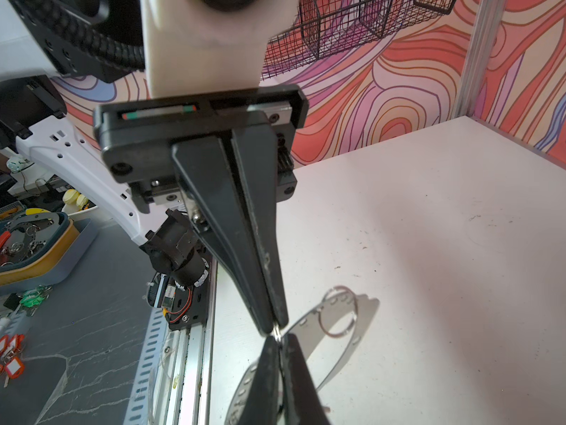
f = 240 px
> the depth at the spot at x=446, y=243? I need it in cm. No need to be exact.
around 42 cm
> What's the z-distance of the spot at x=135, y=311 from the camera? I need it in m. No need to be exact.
around 0.46 m
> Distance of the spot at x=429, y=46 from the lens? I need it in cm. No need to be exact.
around 59 cm
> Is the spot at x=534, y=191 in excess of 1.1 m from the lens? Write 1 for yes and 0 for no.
0
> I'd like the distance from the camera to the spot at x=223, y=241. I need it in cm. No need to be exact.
around 9 cm
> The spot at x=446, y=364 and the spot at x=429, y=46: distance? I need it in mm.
around 647 mm
